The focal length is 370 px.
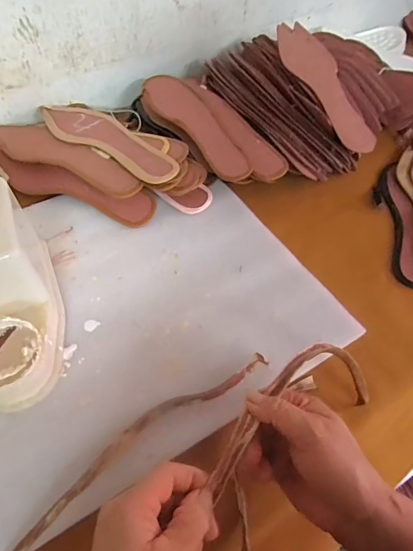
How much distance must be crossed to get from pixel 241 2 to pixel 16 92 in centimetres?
40.0

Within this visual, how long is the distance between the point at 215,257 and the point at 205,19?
432 millimetres

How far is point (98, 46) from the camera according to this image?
0.562 metres

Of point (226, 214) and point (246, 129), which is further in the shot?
point (246, 129)

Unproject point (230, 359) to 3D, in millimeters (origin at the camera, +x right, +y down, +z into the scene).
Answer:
(24, 85, 378)

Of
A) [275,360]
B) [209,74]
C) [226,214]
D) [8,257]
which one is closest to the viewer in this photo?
[8,257]

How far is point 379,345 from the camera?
39.6 cm

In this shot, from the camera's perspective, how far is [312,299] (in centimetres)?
41.6

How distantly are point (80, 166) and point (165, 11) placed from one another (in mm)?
290

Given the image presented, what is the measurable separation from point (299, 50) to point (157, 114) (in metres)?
0.245

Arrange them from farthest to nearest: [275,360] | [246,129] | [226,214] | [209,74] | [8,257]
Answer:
[209,74] → [246,129] → [226,214] → [275,360] → [8,257]

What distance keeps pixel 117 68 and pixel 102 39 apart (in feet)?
0.155

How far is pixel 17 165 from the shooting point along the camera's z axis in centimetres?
51.9

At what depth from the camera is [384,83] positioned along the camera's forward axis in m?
0.576

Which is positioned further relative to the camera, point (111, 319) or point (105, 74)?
point (105, 74)

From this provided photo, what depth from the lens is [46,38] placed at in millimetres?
520

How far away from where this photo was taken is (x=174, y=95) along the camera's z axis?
56.7 cm

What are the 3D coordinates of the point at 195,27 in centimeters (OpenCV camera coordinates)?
(-1.8, -41.0, 61.9)

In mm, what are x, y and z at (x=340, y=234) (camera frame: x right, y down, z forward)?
(182, -56, 510)

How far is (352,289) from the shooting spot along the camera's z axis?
0.451m

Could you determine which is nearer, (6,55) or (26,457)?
(26,457)

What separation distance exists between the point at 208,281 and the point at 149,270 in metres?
0.072

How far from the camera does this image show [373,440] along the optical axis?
1.204 feet
